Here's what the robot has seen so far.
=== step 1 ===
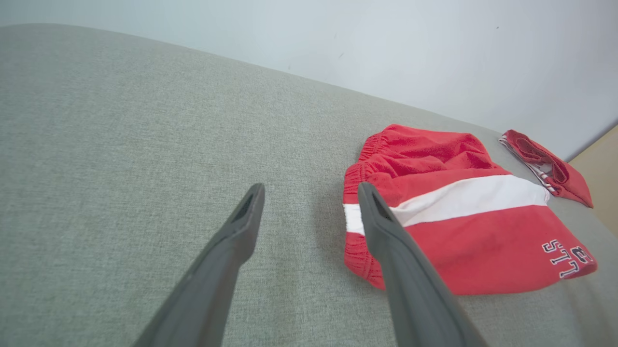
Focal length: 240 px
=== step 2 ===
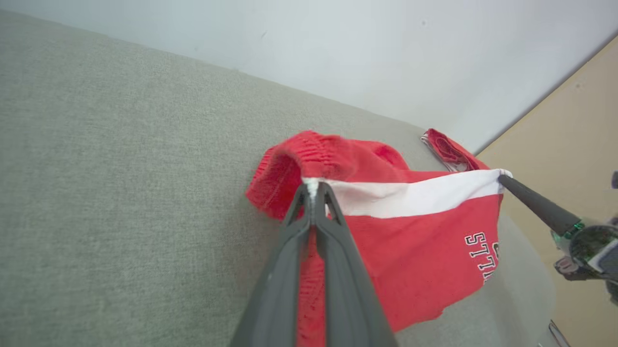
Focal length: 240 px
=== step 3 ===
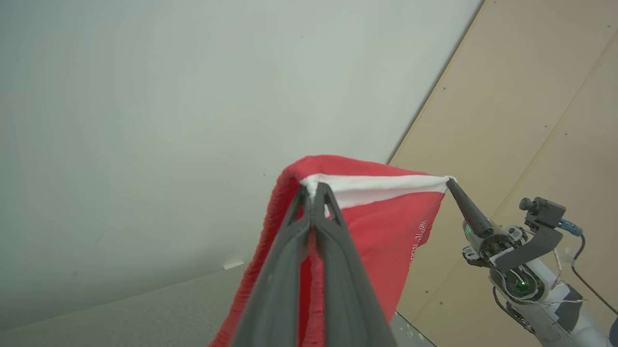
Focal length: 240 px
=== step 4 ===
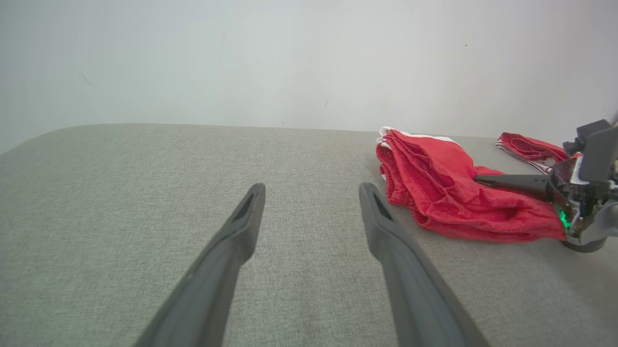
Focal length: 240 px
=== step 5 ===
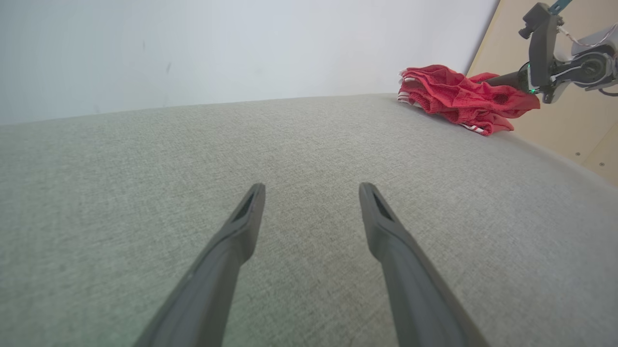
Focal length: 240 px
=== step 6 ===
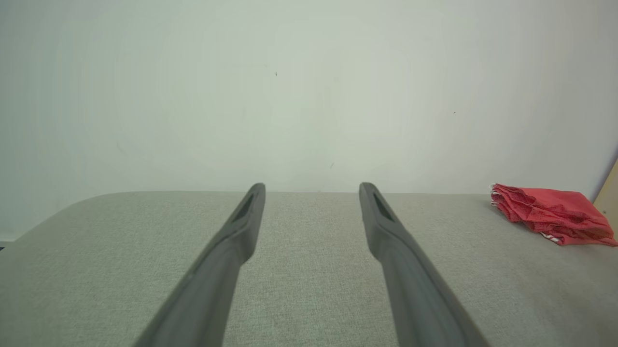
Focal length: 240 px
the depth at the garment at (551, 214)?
391 millimetres
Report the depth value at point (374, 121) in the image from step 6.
640 millimetres
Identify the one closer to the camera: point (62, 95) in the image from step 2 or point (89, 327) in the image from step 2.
Point (89, 327) in the image from step 2
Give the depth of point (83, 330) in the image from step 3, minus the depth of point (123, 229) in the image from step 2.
182 millimetres
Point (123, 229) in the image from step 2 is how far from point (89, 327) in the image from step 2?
49 millimetres
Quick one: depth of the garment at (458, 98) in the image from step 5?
318 millimetres
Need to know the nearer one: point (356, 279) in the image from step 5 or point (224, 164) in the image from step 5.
Point (356, 279) in the image from step 5
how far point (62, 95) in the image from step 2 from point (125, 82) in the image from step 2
49 millimetres
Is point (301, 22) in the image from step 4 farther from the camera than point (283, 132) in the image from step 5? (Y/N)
Y
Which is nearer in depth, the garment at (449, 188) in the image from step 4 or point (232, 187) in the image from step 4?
The garment at (449, 188) in the image from step 4
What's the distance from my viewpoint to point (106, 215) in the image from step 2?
132 millimetres
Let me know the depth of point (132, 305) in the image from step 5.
79 millimetres
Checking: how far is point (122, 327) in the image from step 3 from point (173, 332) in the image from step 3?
74 millimetres
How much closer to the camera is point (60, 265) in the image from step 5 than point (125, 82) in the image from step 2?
121 millimetres
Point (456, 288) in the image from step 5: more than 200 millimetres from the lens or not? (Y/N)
N
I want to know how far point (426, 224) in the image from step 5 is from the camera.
139 millimetres
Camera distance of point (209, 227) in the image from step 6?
336 millimetres
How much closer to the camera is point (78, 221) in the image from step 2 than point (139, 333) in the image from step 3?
225 millimetres
